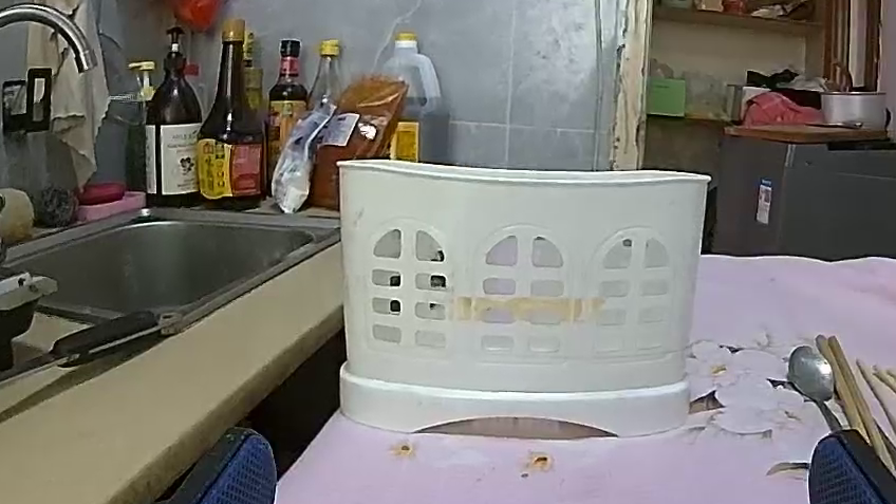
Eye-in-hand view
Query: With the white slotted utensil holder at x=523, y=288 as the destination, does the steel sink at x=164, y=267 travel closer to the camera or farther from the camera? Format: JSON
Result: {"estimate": "closer"}
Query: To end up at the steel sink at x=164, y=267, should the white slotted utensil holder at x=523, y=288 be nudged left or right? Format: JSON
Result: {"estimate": "left"}
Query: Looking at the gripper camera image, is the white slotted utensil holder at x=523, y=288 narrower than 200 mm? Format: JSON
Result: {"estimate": true}
